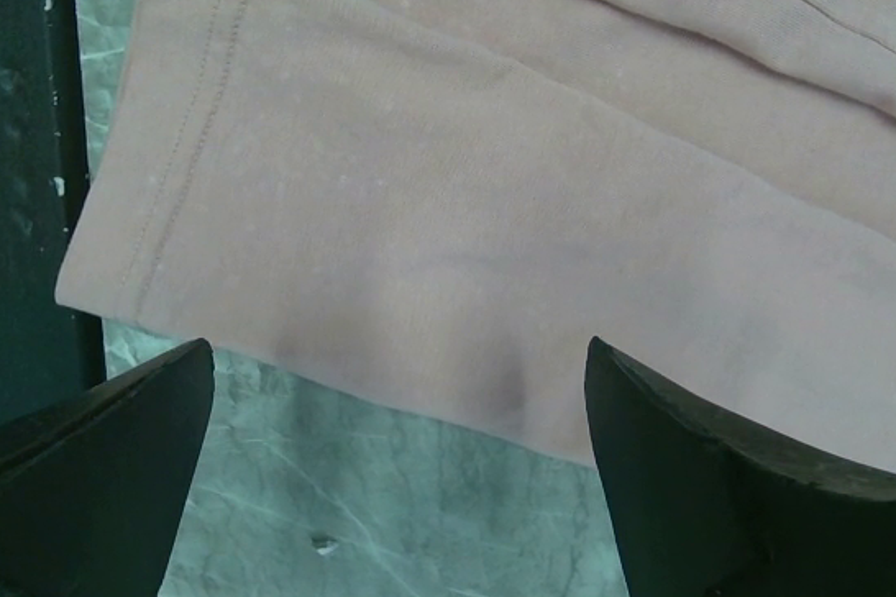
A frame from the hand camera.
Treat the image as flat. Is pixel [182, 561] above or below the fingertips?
below

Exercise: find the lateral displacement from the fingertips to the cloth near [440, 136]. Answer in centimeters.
right 1.1cm

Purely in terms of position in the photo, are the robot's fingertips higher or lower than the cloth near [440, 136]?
lower

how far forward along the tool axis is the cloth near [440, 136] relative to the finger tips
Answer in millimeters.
74mm

